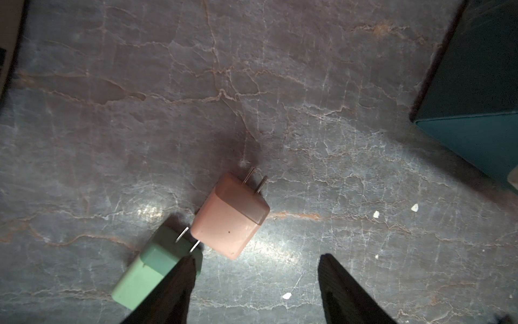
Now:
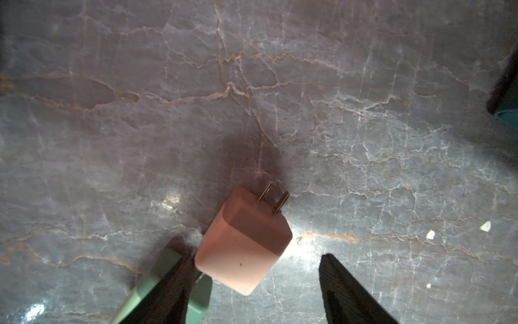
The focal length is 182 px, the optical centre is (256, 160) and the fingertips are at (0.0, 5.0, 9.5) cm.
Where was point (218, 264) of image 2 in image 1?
[210, 231]
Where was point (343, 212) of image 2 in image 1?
[310, 195]
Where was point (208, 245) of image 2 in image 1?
[203, 216]
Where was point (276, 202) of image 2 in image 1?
[258, 184]
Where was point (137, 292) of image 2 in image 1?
[133, 267]
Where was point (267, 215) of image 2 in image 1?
[251, 193]
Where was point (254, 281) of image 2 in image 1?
[239, 246]
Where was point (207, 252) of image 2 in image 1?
[201, 222]
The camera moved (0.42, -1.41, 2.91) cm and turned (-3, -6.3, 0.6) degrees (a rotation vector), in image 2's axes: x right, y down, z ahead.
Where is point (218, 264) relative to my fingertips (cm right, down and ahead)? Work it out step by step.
Match in image 1: (210, 231)
Lens distortion: small
Without the rotation = (210, 231) rotated by (3, 6.3, -0.6) degrees = (232, 219)
Disparity in y = 219 − 264 = -45 px
Pixels from centre = 219 − 160 = 59 px
Depth = (focal length × move down − pixels from centre × move ahead) / disparity = (182 × (-1.41) − 59 × 2.91) / (-45) = (-256.62 − 171.69) / (-45) = -428.31 / (-45) = 9.5 cm
Right of the camera ≈ -2.0 cm
Down from the camera ≈ 5.1 cm
Offset = (right, down, depth) − fingertips = (-2.0, 5.1, 9.5) − (0.0, 5.0, 9.5) = (-2.0, 0.1, 0.0) cm
Would the fingertips close on that exact spot? maybe
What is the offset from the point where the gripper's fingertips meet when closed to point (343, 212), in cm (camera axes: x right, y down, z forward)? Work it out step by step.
Match in image 1: (310, 195)
Lens distortion: small
Without the rotation = (310, 195) rotated by (3, 6.3, -0.6) degrees = (332, 186)
Disparity in y = 186 − 212 = -26 px
Pixels from centre = 186 − 160 = 26 px
Depth = (focal length × move down − pixels from centre × move ahead) / disparity = (182 × (-1.41) − 26 × 2.91) / (-26) = (-256.62 − 75.66) / (-26) = -332.28 / (-26) = 12.8 cm
Right of the camera ≈ 6.1 cm
Down from the camera ≈ 3.4 cm
Offset = (right, down, depth) − fingertips = (6.1, 3.4, 12.8) − (0.0, 5.0, 9.5) = (6.1, -1.6, 3.3) cm
Would the fingertips close on that exact spot? no
